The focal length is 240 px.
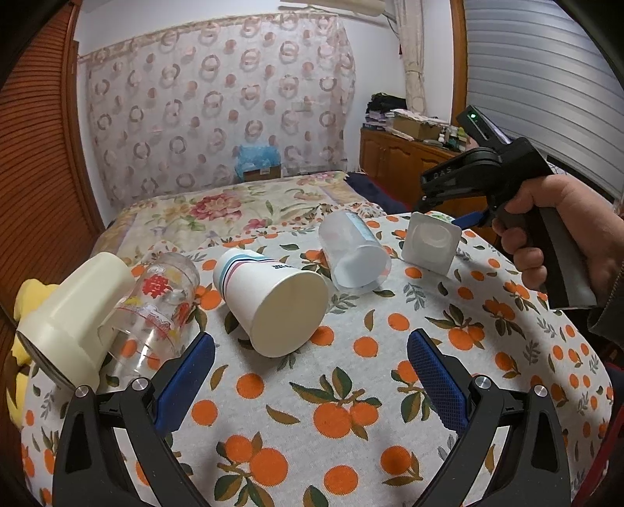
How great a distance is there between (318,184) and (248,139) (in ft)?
3.085

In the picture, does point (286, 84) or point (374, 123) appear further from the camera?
point (374, 123)

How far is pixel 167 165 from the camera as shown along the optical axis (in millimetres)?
1606

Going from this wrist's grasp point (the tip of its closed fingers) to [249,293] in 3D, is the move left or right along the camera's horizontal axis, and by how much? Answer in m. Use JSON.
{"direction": "left", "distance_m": 0.041}

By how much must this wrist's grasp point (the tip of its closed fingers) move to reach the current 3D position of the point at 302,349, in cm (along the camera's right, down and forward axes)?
(-0.7, 3.4, 5.6)

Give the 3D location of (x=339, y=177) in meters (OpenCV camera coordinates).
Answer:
(0.170, -0.530, 1.378)

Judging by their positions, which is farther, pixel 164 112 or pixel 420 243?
pixel 164 112

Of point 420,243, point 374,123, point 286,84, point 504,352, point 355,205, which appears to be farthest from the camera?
point 374,123

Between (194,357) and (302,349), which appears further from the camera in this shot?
(302,349)

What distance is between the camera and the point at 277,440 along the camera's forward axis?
127 mm

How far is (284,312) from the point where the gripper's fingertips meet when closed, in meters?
0.035

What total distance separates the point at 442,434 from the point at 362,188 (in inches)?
49.08

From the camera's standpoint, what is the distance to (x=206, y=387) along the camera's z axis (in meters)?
0.155

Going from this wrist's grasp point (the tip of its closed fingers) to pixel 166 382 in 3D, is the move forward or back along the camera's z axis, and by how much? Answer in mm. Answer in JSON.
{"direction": "back", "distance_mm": 63}

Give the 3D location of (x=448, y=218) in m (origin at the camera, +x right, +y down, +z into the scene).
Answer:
(0.252, -0.087, 0.385)

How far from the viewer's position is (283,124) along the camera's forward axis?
1773 millimetres

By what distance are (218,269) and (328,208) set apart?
0.853 meters

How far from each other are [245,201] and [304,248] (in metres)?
0.914

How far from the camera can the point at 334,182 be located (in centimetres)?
131.7

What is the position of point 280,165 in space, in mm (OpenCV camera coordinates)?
(-249, -796, 1797)

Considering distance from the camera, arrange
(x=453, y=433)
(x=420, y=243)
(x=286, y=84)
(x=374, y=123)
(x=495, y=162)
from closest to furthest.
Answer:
(x=453, y=433)
(x=495, y=162)
(x=420, y=243)
(x=286, y=84)
(x=374, y=123)

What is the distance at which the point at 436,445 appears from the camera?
11.4 centimetres

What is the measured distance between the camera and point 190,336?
0.629ft

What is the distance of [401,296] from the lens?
9.22 inches

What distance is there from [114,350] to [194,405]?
0.370 feet

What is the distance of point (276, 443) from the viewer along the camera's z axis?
12.5 cm

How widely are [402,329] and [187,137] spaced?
204.5cm
